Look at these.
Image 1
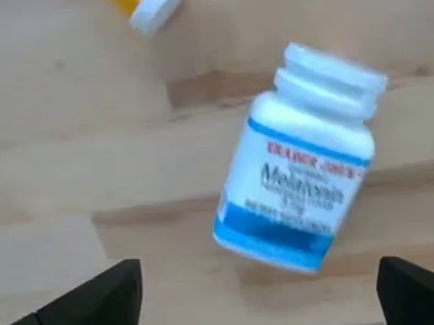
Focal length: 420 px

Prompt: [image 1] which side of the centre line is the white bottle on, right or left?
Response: right

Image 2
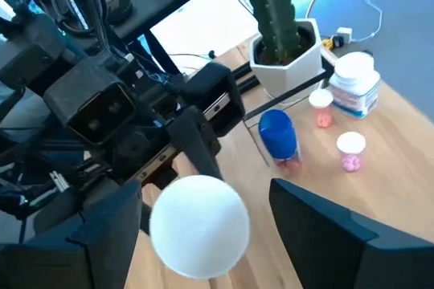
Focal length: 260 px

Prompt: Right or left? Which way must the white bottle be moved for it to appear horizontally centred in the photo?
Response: left

